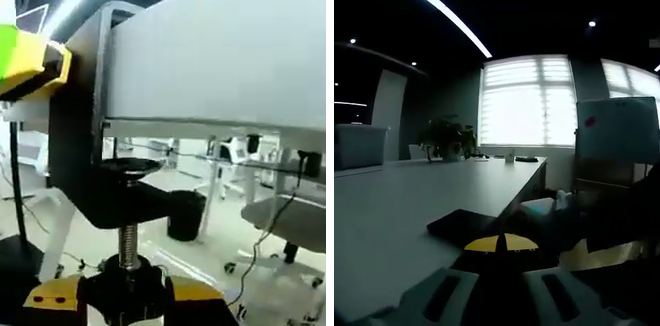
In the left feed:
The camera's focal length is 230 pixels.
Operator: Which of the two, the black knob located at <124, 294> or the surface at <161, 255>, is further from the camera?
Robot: The surface at <161, 255>
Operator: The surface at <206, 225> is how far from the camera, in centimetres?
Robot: Around 138.0 cm
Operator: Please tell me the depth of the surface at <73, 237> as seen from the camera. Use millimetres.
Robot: Around 1206 mm
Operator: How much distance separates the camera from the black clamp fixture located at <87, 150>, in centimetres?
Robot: Around 5.0 cm
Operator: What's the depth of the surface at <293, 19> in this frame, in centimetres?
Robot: Around 1.9 cm
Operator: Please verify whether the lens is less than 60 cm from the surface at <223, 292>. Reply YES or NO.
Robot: NO
